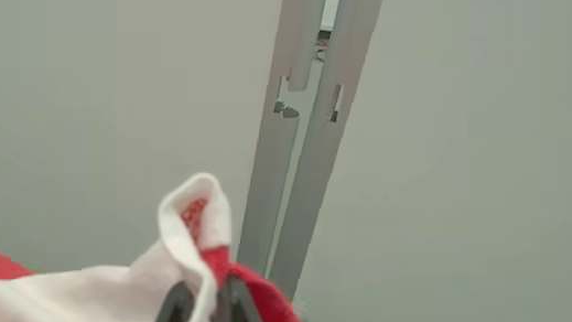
(1) The surface at (315,17) — depth? I need it in m.
Solution: Around 0.498 m.
(2) What's the range from the camera to the surface at (452,72)? I need it in m.
Solution: Around 0.510 m.
(3) Checking: how far is the surface at (128,33) from my camera right now? I need it in m.
Solution: Around 0.509 m.
(4) Along the viewing direction, how far away is the surface at (254,176)? I need it in m.
Solution: Around 0.560 m.
(5) the camera and the surface at (381,114) less than 1 m apart? Answer yes or no.
Solution: Yes.
